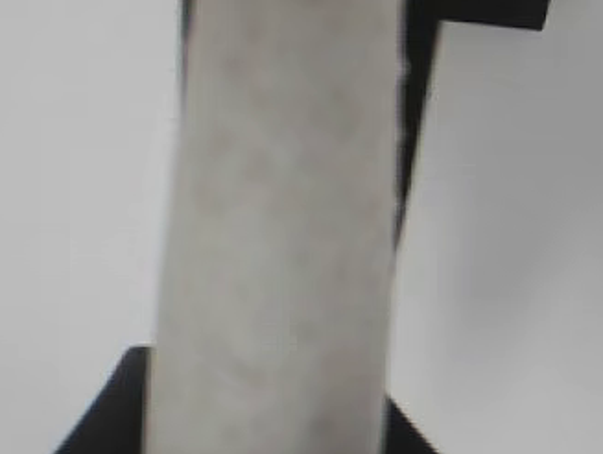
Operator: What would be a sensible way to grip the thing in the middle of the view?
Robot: Grip it gently across its narrow width, from its two long sides.
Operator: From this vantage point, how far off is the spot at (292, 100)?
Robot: The spot at (292, 100) has a depth from the camera of 67 millimetres.
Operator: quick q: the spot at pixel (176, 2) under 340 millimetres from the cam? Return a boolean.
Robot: True
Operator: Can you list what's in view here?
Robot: There is a long, blurry, light grey strip, some black parts behind and beside it, and a plain pale background.
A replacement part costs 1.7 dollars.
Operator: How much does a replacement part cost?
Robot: 1.7 dollars
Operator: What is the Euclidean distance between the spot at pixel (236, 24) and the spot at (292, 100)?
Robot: As the crow flies, the spot at pixel (236, 24) to the spot at (292, 100) is 7 millimetres.
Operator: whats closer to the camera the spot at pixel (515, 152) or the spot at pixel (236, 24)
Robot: Measured from the camera, the closer of the spot at pixel (515, 152) and the spot at pixel (236, 24) is the spot at pixel (236, 24).
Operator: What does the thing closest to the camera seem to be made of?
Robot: It's too blurry to be sure, but its mottled, matte surface could be worn plastic or painted material.
